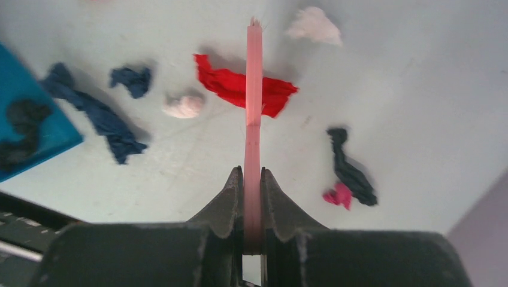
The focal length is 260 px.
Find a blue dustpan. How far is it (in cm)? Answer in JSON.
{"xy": [60, 137], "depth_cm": 30.1}
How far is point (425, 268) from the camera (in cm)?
3.2
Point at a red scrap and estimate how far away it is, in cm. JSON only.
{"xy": [221, 81], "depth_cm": 28.7}
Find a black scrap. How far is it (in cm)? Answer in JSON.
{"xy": [350, 176], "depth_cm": 35.1}
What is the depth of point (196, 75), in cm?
29.8
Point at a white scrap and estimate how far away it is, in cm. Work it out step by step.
Position in the image: (184, 107)
Endpoints: (163, 107), (202, 107)
Apparent size = 202 − 163 = 39 px
Physical size ≈ 4.7 cm
Distance from the camera = focal length × physical size / apparent size = 260 × 4.7 / 39 = 31.3 cm
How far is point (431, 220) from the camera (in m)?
0.411
